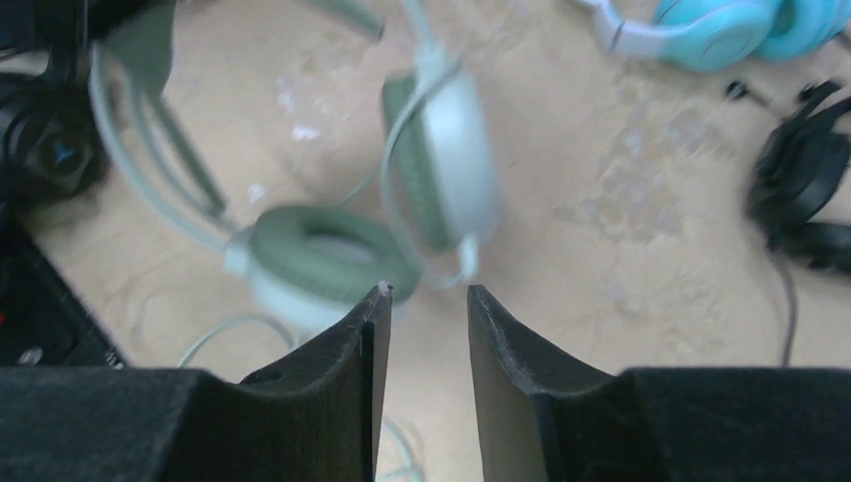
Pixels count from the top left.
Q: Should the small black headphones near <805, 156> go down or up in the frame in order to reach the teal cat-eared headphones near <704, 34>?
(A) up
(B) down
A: (A)
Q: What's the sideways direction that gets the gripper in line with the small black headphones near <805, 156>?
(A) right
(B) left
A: (A)
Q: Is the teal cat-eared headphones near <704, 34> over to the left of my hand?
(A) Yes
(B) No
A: (B)
